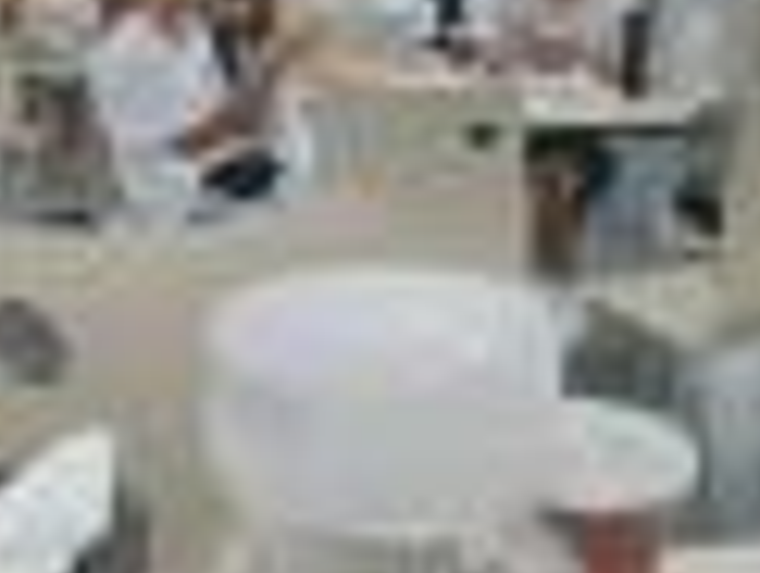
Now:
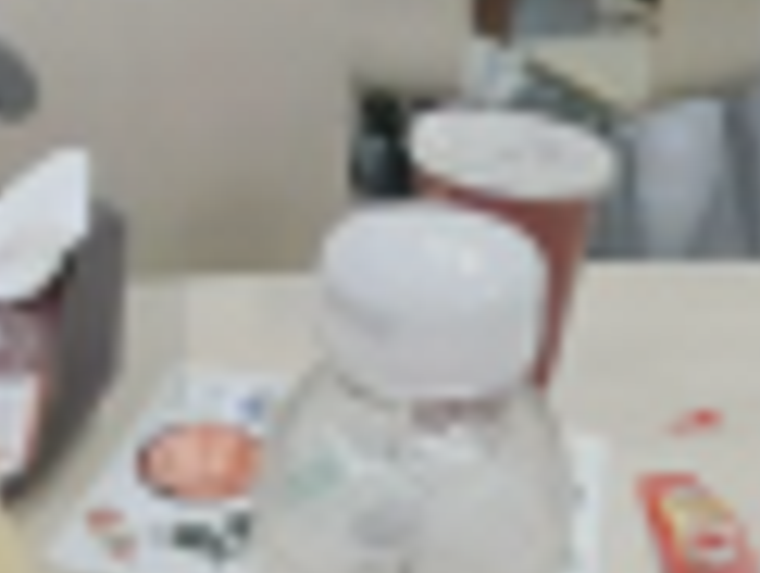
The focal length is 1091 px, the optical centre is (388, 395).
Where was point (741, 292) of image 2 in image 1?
out of view
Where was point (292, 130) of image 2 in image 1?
hidden
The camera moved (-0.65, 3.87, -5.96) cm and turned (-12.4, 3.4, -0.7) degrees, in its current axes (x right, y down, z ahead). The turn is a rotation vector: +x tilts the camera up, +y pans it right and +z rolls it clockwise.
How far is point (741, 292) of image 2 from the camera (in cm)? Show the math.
Match in image 1: out of view, so can't triangulate
Depth ≈ 62.4 cm
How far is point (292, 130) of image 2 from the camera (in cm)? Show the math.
Match in image 1: hidden, so can't triangulate
Depth ≈ 86.6 cm
